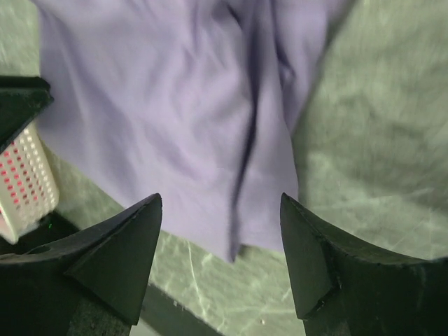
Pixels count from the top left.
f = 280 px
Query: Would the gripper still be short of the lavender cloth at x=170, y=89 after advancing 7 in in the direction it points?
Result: Nope
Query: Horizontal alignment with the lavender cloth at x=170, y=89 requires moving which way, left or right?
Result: left
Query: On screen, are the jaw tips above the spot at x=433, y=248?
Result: Yep
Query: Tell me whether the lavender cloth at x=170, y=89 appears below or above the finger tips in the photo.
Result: Above
